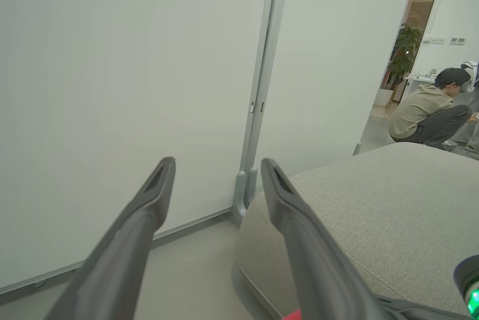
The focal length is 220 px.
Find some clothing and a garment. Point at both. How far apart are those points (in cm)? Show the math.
Clothing: at (438, 127), depth ≈ 165.7 cm
Garment: at (428, 100), depth ≈ 170.6 cm
Offset across the image ≈ 22.8 cm
Depth offset = 170.6 - 165.7 = 4.9 cm
Straight-line distance = sqrt(offset across the image^2 + depth offset^2) = sqrt(22.8^2 + 4.9^2) = 23.3 cm
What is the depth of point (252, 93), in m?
0.73
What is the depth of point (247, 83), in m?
0.69
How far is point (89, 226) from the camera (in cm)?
56.3
